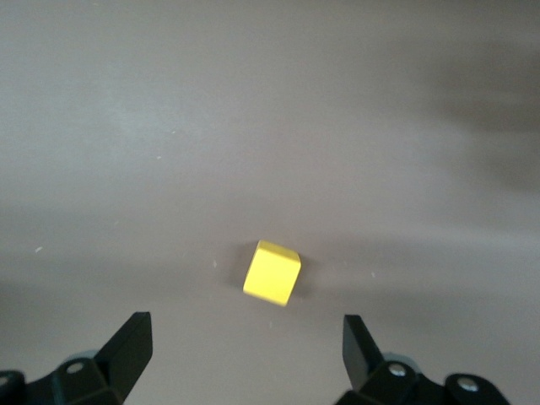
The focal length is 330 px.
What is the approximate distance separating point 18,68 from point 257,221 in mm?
333

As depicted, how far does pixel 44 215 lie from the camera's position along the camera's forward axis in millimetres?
395

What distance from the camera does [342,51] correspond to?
0.369 meters

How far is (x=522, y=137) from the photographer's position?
0.371m

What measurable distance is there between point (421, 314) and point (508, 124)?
0.243 meters

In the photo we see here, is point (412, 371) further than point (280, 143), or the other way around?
point (280, 143)

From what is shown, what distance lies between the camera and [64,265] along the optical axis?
1.310ft

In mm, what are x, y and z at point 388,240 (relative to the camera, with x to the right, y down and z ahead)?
(138, 44, 386)

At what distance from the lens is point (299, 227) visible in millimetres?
388

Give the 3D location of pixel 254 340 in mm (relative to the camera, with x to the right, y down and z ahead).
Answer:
(-22, 168, 401)

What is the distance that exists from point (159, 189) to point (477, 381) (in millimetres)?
358

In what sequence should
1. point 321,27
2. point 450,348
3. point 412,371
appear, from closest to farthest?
point 412,371 → point 321,27 → point 450,348

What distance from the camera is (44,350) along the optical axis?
41.0 cm

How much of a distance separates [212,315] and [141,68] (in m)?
0.306

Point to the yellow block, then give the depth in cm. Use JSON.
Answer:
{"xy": [272, 272], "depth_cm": 34.6}

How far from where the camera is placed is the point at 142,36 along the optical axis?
0.374m

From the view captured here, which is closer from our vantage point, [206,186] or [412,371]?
[412,371]

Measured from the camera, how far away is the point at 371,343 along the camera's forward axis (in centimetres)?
12.2
